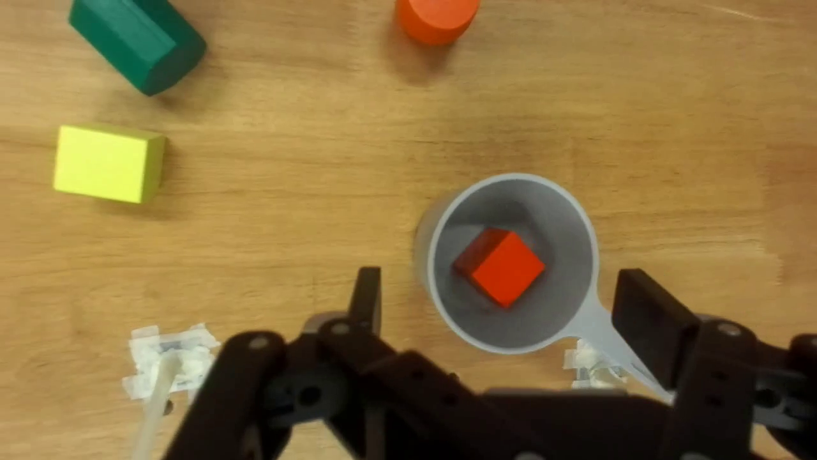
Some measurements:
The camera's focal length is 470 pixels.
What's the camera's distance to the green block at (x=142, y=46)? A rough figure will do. 19 cm.
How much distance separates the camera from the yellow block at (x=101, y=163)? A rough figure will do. 20 cm.
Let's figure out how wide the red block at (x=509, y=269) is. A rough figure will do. 4 cm.
